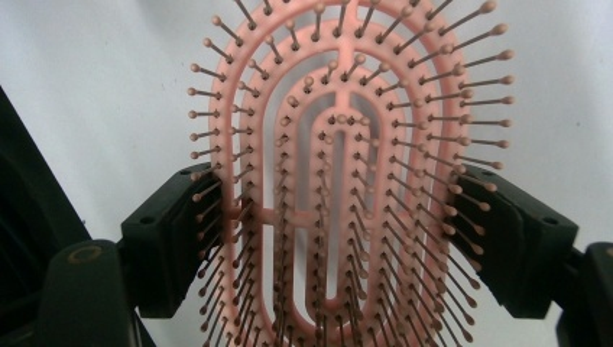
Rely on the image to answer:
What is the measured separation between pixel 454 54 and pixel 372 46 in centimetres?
1.9

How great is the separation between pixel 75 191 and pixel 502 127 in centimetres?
19.0

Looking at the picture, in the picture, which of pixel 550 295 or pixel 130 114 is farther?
pixel 130 114

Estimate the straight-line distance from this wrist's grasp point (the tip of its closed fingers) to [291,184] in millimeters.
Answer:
29

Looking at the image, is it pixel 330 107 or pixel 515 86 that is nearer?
pixel 330 107

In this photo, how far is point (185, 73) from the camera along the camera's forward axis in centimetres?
13.0

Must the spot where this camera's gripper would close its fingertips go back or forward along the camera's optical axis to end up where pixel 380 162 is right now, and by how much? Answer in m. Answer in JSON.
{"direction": "back", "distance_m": 0.031}

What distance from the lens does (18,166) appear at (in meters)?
0.15

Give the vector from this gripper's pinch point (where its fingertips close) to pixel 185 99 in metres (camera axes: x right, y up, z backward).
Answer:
(-0.060, 0.038, -0.020)

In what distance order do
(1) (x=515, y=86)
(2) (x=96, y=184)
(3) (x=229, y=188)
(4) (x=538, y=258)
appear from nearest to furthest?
(4) (x=538, y=258)
(3) (x=229, y=188)
(1) (x=515, y=86)
(2) (x=96, y=184)

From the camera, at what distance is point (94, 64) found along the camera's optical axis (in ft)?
0.44

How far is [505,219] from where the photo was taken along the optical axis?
0.07m

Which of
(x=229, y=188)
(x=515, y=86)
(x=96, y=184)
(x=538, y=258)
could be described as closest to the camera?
(x=538, y=258)

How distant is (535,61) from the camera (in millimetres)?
116

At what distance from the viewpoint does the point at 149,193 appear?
0.14 m

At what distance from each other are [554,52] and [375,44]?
8.6 centimetres

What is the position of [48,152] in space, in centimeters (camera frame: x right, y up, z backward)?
(-12.0, 1.0, -14.5)

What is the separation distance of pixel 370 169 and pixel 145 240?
5.6cm

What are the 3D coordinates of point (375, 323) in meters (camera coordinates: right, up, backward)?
(0.020, -0.043, -0.091)

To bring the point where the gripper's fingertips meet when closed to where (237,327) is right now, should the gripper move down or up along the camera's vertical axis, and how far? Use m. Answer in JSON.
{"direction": "down", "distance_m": 0.037}

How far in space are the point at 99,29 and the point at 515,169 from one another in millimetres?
180

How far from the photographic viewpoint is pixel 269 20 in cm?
7.4

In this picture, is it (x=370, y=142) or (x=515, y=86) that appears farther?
(x=515, y=86)

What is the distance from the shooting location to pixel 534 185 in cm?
12.6

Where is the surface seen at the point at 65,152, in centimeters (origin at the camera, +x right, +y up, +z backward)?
(-11.1, 1.0, -14.4)

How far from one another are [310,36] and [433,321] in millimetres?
81

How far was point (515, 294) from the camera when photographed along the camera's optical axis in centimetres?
6.7
